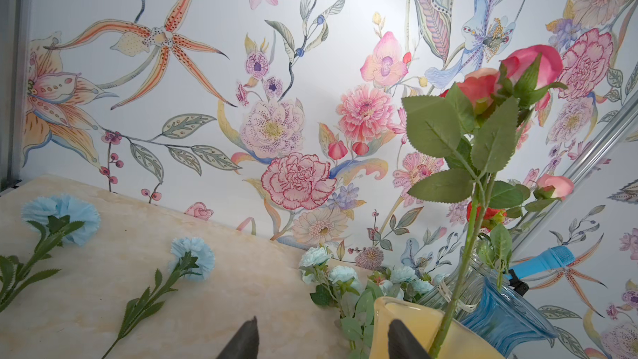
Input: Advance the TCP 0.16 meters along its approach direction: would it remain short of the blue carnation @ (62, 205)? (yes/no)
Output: yes
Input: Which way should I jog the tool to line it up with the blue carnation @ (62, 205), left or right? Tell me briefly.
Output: Easy: left.
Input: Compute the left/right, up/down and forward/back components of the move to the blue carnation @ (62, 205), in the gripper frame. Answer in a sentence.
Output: You'd move 0.328 meters left, 0.050 meters down and 0.199 meters forward.
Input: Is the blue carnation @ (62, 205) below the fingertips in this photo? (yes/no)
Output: No.
